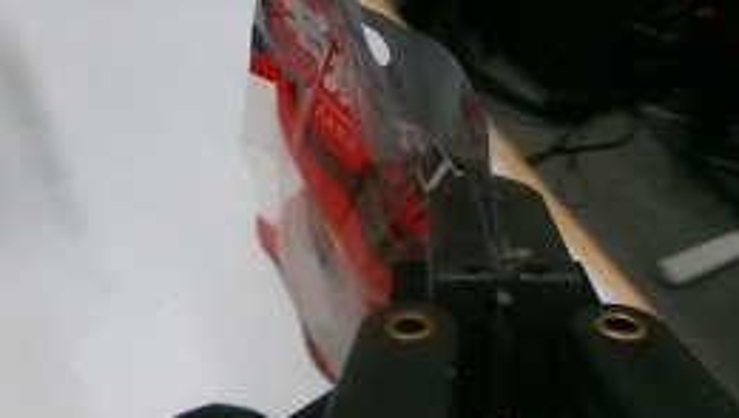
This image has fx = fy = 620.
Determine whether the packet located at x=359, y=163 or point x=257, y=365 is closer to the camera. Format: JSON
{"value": "packet located at x=359, y=163"}
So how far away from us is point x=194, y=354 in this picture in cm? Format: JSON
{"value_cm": 37.1}
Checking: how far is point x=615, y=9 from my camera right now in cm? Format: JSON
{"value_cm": 155.6}
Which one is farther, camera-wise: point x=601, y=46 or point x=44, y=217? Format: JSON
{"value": "point x=601, y=46"}
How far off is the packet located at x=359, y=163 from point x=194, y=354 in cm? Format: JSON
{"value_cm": 27.5}
